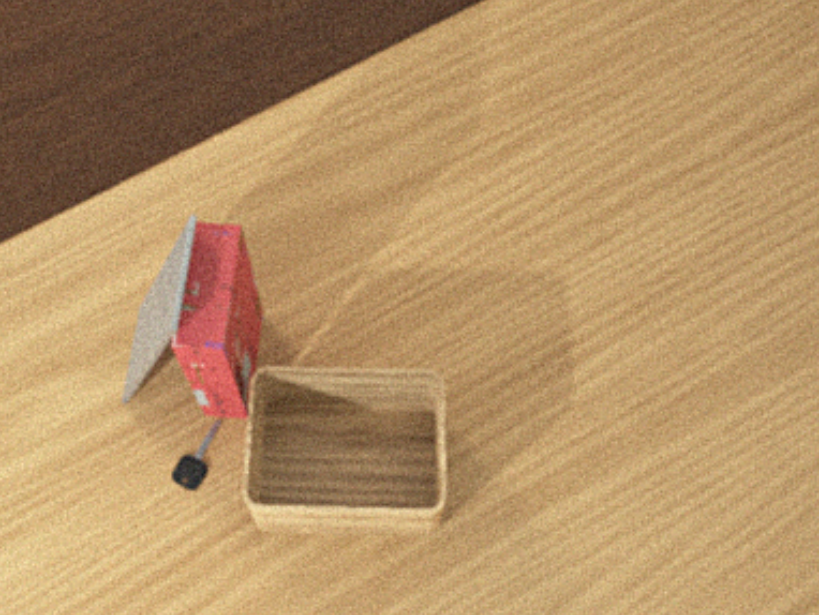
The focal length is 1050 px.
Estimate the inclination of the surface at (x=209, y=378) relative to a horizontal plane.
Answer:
90°
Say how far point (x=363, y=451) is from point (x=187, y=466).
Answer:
12.9 cm
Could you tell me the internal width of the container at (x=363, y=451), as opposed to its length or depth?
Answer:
9.3 cm
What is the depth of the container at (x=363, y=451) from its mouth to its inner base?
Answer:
7.0 cm
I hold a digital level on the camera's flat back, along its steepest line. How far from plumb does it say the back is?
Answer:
66°
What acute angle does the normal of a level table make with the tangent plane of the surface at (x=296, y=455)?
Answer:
90°
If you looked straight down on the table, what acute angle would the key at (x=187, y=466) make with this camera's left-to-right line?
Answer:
64°
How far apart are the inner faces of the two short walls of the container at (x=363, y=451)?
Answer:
12.7 cm
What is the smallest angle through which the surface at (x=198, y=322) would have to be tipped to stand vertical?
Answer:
90°
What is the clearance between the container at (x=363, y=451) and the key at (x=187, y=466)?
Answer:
3.0 cm
